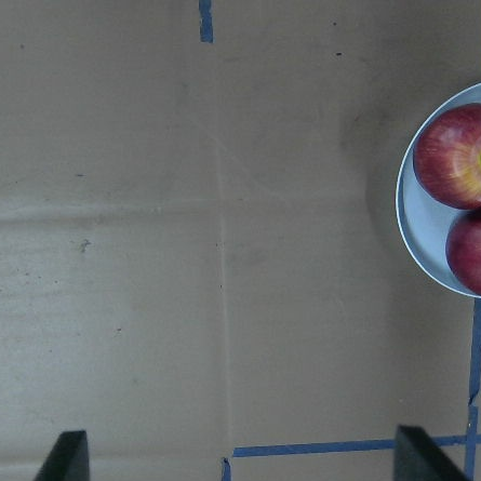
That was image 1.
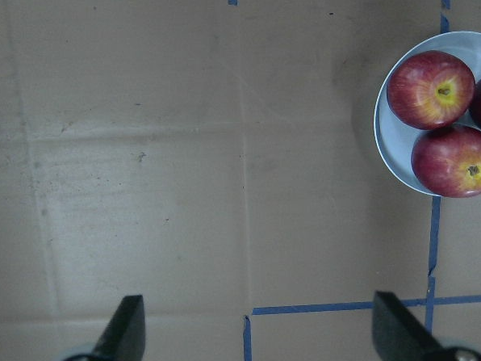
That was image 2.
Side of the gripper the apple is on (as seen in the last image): right
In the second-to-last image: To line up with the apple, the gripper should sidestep right.
